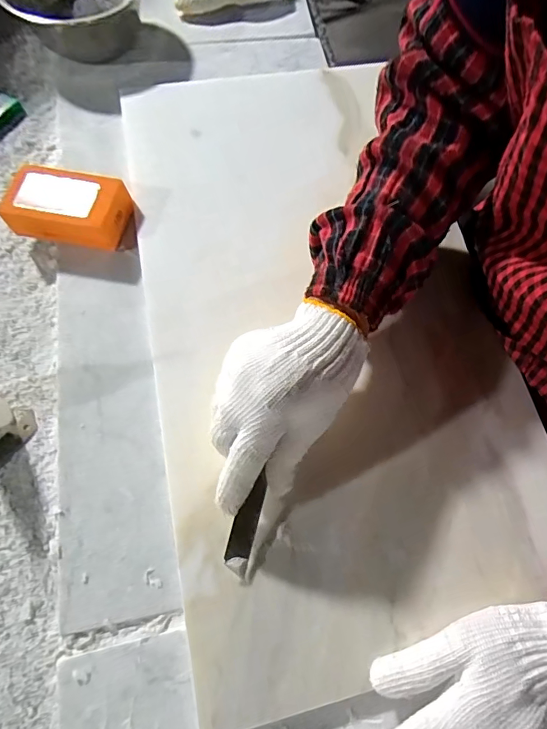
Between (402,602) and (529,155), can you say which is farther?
(402,602)

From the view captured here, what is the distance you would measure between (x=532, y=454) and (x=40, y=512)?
1.275 feet

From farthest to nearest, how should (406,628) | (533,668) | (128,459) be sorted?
(128,459) → (406,628) → (533,668)

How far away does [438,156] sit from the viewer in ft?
0.94

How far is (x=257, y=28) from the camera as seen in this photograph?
0.58 meters

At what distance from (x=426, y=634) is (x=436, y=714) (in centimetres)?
4.8

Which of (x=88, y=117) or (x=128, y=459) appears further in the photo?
(x=88, y=117)

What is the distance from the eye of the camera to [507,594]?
261mm

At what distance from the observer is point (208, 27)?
589 mm

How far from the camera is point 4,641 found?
0.31 m

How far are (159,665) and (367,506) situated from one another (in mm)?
180

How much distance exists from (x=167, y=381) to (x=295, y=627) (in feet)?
0.70

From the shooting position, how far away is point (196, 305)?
0.40 m

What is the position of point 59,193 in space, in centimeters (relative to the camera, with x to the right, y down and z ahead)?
(-18.1, -14.5, 43.7)

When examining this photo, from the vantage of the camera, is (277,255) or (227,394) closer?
(227,394)

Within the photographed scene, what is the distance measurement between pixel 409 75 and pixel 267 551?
34.0cm

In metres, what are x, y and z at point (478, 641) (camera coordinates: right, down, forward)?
(0.128, 0.173, 0.222)

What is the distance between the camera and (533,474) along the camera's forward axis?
0.29 meters

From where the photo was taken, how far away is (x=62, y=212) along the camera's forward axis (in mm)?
438

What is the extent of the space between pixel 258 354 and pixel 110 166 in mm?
339

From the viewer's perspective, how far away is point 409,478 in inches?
12.16

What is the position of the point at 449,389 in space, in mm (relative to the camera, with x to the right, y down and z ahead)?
(152, 24, 336)

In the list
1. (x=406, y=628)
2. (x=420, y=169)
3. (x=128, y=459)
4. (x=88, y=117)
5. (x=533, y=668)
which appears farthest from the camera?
(x=88, y=117)
